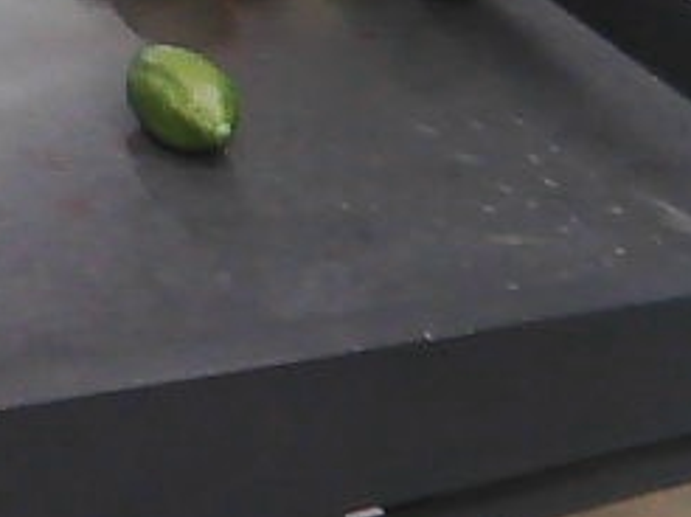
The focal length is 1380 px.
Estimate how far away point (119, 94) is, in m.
0.860
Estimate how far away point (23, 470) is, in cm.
51.1
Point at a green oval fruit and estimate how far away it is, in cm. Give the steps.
Position in the image: (181, 99)
Edge pixels: (130, 98), (237, 98)
Apparent size = 237 - 130 = 107 px
True size ≈ 6.3 cm
Distance from the camera = focal length × true size / apparent size = 1380 × 6.3 / 107 = 81.3 cm
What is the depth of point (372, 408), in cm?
59.9
